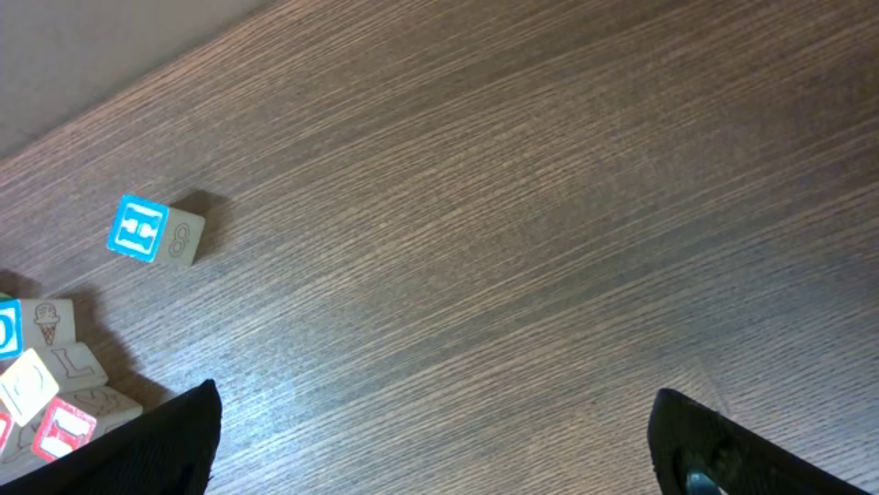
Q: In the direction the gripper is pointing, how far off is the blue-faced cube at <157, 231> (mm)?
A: Approx. 138mm.
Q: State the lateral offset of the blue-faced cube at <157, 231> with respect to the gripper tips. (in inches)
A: Left: 5.7in.
